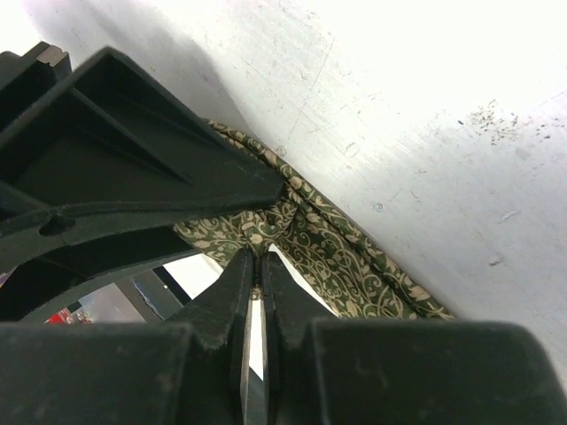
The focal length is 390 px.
Measure the straight-line distance from the point at column 25, row 73 to the point at column 413, row 135. Measure in centimetres.
Answer:
12.5 cm
I'd like to know which is nearer the camera: the point at column 413, row 135 or the point at column 130, row 256.
Answer:
The point at column 413, row 135
For this image, determine the depth of the point at column 312, row 278. Measure in centimetres.
Answer:
17.1 cm
Compared with the point at column 348, row 190, is the point at column 488, row 192 farther from the camera? True or false?
Answer:
False
the depth at the point at column 25, row 73? Measure in centimetres.
Answer:
12.1 cm
What distance is the point at column 250, row 19 from the camera at? Measure in centimetres.
Answer:
12.8 cm
